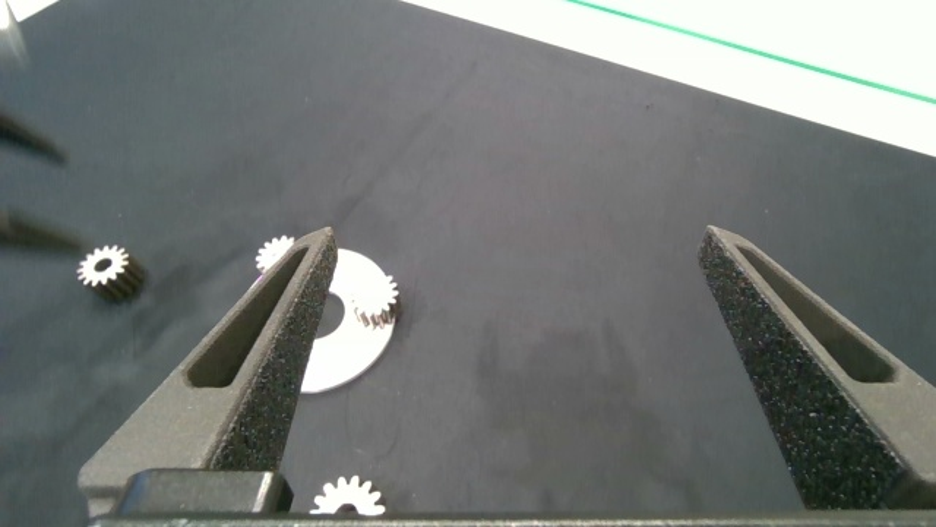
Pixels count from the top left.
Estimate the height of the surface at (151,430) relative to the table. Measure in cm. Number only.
31.9
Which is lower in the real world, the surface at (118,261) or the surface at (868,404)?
surface at (118,261)
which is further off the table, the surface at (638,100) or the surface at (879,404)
surface at (879,404)
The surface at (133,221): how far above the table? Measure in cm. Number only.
0.0
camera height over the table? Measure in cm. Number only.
39.1
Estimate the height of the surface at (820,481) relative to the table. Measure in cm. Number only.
30.5
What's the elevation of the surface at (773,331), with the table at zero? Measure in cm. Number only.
30.6
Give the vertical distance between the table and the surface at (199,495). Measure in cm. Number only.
32.5
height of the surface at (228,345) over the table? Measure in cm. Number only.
31.0
